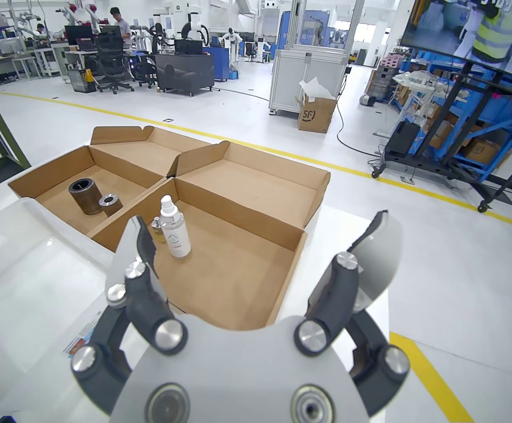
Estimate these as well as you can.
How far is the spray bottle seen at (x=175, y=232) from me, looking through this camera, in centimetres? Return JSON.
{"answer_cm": 32.4}

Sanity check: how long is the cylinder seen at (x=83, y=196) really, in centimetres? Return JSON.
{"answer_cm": 8.6}

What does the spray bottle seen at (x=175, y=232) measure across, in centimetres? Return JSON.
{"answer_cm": 4.0}

